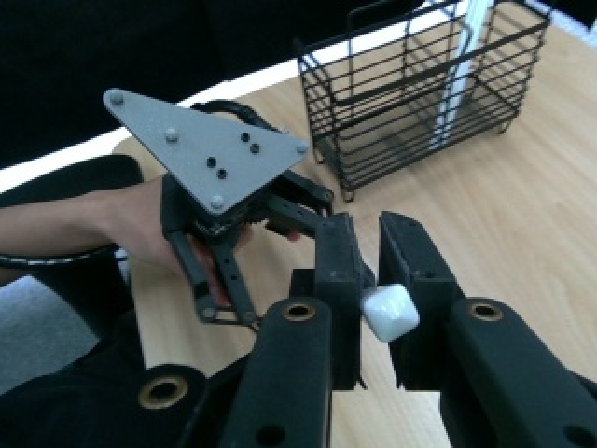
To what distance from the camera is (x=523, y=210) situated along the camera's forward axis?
361mm

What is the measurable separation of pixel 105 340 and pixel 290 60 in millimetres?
1203

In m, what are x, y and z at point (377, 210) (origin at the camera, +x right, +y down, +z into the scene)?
(0.077, -0.014, 0.390)

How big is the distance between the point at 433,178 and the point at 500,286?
12.8 cm

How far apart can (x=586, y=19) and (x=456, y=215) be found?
1255mm

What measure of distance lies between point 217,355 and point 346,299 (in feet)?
0.92

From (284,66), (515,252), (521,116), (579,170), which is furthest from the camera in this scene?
(284,66)

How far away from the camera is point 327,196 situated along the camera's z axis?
0.882 feet

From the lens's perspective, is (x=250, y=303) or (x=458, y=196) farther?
(x=458, y=196)

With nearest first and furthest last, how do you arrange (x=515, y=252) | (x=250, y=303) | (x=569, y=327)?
(x=250, y=303), (x=569, y=327), (x=515, y=252)

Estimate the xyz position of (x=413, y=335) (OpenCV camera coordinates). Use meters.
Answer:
(0.022, 0.022, 0.077)

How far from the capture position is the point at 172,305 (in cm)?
36.8

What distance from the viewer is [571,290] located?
0.31 metres

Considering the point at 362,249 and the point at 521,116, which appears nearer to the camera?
the point at 362,249

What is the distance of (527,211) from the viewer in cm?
35.9

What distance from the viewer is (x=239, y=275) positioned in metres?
0.24

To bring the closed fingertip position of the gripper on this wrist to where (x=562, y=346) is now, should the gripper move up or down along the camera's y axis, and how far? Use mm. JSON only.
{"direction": "down", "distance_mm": 85}

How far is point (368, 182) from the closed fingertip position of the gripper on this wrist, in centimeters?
28.6

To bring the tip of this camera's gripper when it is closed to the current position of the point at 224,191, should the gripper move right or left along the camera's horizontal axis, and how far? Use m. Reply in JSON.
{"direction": "left", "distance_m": 0.054}

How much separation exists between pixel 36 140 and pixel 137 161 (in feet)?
3.17

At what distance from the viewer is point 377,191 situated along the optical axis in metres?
0.40

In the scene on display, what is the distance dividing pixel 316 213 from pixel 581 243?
0.796ft

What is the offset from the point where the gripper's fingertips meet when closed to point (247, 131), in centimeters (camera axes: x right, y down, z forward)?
(-4.3, -5.3, 9.4)

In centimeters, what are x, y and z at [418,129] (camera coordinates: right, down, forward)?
(13.4, -10.5, 44.2)

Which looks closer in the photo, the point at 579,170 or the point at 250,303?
the point at 250,303

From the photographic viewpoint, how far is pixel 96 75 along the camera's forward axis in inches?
45.24

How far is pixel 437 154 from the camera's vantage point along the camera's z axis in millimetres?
418
